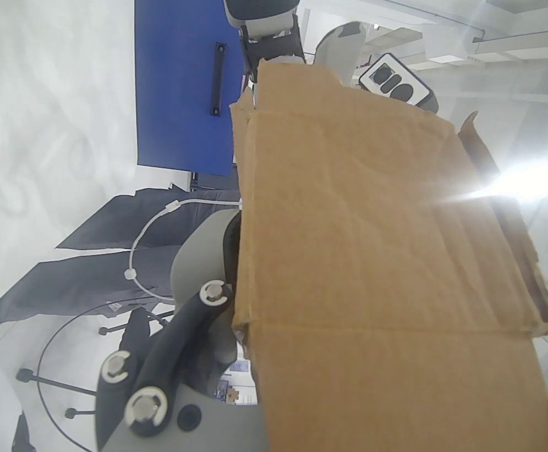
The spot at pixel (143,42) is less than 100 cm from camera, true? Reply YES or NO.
YES.
